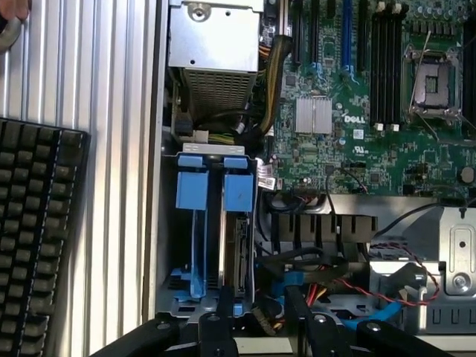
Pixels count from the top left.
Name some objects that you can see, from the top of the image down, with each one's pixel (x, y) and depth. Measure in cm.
1. green motherboard: [372, 91]; 35.5 cm
2. silver heatsink: [314, 115]; 34.3 cm
3. black keyboard: [42, 168]; 31.5 cm

